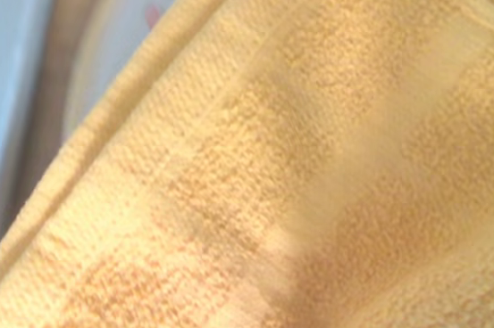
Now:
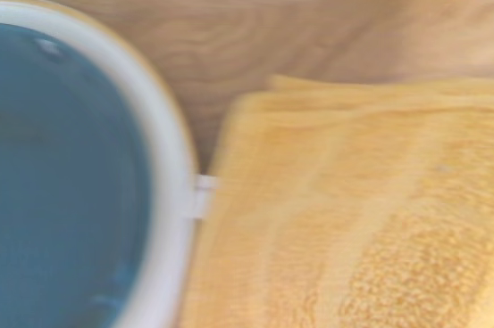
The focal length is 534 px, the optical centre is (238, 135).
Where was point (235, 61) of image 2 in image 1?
out of view
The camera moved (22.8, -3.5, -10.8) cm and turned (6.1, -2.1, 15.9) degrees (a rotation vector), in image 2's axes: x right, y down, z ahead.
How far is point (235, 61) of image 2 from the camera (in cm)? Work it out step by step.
In image 1: out of view, so can't triangulate
Depth ≈ 30.3 cm
